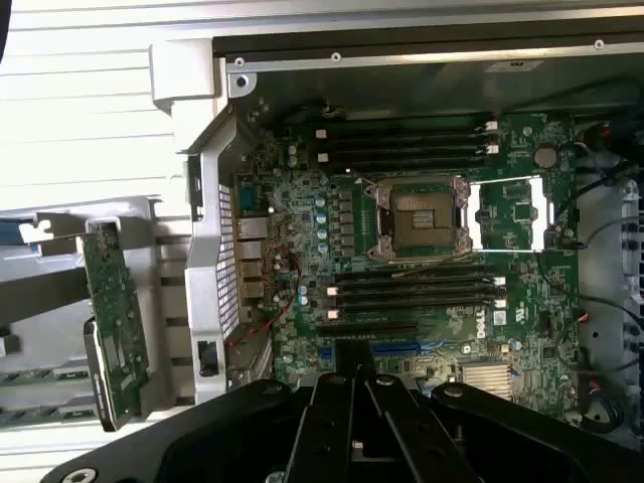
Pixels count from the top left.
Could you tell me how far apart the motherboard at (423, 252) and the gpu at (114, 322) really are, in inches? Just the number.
10.5

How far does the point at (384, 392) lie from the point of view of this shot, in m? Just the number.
0.105

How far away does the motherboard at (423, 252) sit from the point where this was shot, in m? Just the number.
0.355

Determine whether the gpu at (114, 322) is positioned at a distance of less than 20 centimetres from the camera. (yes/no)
no

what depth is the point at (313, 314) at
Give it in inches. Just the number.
14.2

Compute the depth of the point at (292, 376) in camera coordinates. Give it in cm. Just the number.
36.5

